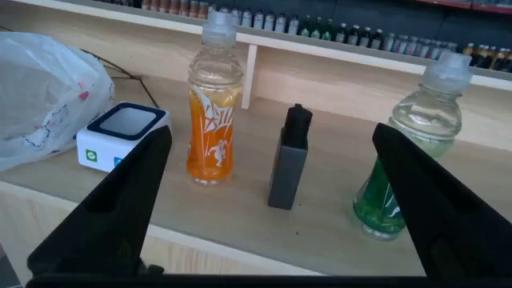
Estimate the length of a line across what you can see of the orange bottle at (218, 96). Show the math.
Physical span: about 6.0 cm
Edges: (189, 96), (238, 97)
Span in pixels = sqrt((238 - 189)^2 + (97 - 96)^2) = 49 px
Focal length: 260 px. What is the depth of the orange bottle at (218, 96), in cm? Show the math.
Depth = focal length * physical span / span in pixels = 260 * 6.0 / 49 = 31.8 cm
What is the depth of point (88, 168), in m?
0.372
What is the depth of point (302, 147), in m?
0.308
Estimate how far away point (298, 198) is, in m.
0.386
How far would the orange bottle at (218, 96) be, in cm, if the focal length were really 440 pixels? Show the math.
Depth = focal length * physical span / span in pixels = 440 * 6.0 / 49 = 53.9 cm
